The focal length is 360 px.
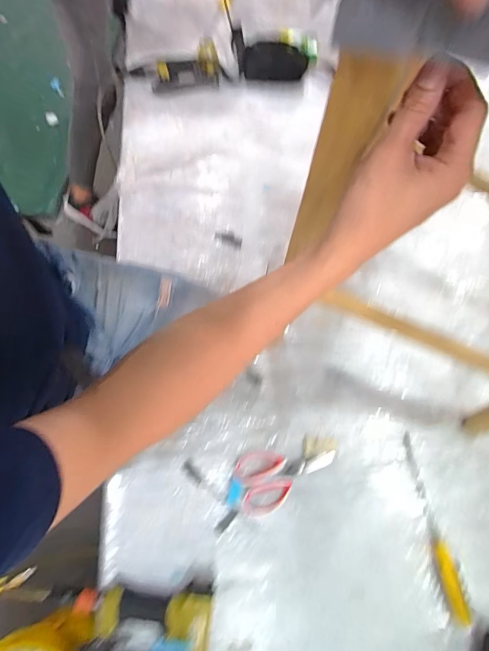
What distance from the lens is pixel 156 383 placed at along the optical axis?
0.272 meters

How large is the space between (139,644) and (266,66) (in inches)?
52.93

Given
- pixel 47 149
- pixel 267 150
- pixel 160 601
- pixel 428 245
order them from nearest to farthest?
pixel 160 601, pixel 428 245, pixel 267 150, pixel 47 149

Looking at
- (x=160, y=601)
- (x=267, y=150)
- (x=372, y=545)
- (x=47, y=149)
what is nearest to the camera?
(x=160, y=601)

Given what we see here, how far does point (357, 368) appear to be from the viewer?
73.8 centimetres

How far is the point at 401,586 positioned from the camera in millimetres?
618

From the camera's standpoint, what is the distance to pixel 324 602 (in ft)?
1.983

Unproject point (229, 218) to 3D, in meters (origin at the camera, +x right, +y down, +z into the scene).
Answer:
(-0.037, -0.254, 0.857)

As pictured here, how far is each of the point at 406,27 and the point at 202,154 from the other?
77.4 centimetres

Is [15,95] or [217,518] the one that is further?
[15,95]

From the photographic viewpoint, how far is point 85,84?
1.216 meters

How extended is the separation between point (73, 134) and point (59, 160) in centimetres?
44.1

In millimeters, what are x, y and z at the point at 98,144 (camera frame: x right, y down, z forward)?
(-533, -660, 1312)

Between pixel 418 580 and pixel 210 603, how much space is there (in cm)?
35.9

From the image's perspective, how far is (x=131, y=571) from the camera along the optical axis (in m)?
0.604

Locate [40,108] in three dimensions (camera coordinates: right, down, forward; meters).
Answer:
(-1.048, -1.118, 1.851)

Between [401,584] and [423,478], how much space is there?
181 millimetres

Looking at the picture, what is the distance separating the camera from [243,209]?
869mm

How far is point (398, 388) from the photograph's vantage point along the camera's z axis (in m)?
0.728

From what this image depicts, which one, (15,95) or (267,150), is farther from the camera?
(15,95)

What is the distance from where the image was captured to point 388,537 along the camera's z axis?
2.109 feet

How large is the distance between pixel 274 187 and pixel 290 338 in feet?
1.309
